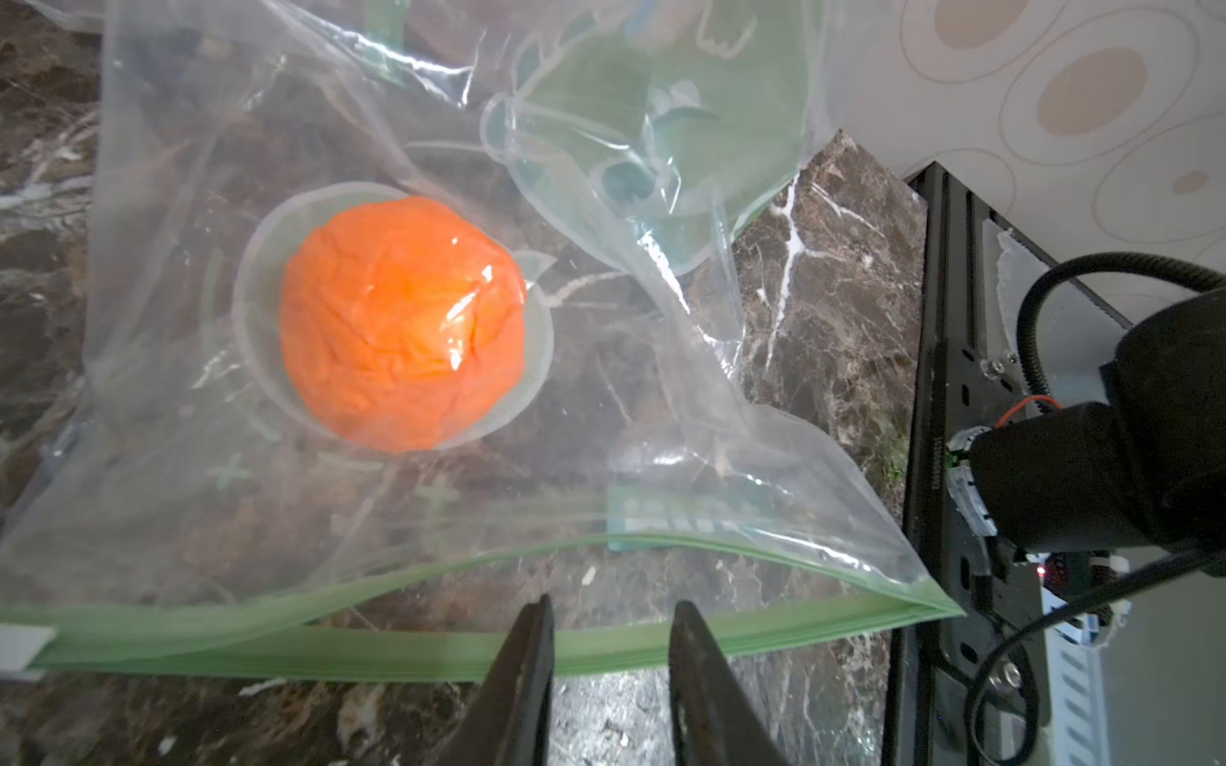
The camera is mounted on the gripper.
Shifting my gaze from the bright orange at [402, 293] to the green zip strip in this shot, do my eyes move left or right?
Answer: left
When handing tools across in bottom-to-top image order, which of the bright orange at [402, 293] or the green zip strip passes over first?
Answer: the green zip strip
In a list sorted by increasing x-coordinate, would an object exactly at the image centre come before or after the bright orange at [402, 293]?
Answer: after
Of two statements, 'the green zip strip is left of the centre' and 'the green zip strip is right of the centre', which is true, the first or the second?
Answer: the first
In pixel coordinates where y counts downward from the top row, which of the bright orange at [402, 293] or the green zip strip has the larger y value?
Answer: the green zip strip
